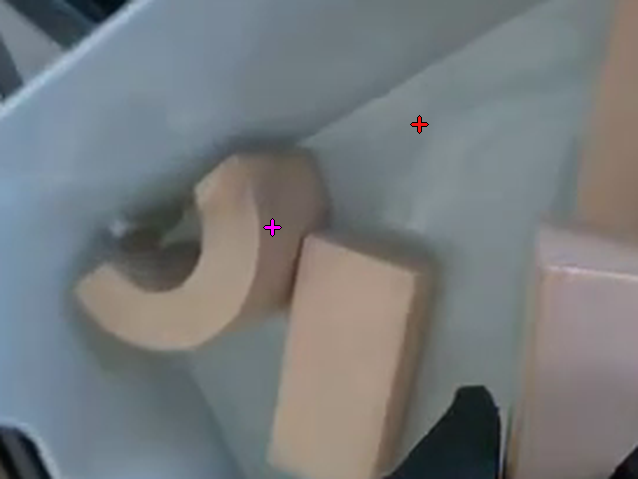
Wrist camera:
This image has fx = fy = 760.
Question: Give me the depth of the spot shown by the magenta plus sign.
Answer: From where the picture was taken, the spot shown by the magenta plus sign is about 17.4 cm away.

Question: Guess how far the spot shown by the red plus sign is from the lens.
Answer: Measured from the camera, the spot shown by the red plus sign is 17.6 cm away.

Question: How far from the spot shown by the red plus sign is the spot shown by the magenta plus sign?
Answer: The spot shown by the red plus sign lies at a distance from the spot shown by the magenta plus sign of about 4.1 cm.

